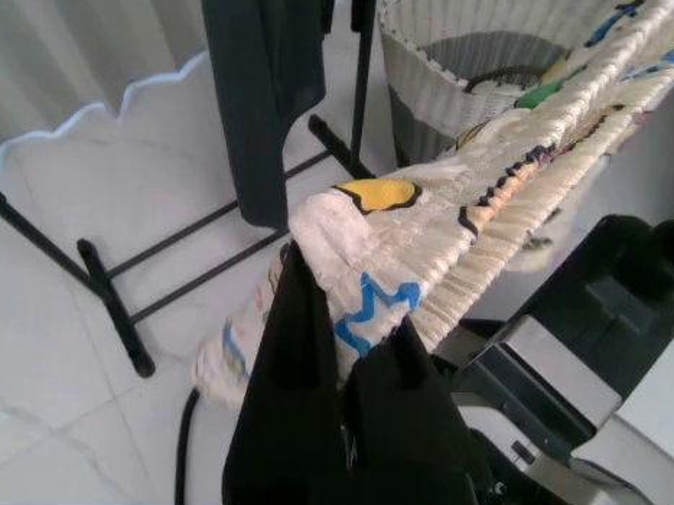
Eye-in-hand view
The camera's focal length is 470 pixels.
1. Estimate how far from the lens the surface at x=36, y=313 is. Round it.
About 42 inches
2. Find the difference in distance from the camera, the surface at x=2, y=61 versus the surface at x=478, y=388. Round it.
About 21 inches
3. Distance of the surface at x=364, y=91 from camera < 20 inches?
No
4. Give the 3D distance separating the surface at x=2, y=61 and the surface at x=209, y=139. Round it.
About 22 inches
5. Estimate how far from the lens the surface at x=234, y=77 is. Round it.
About 24 inches
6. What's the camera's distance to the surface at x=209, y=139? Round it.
About 53 inches
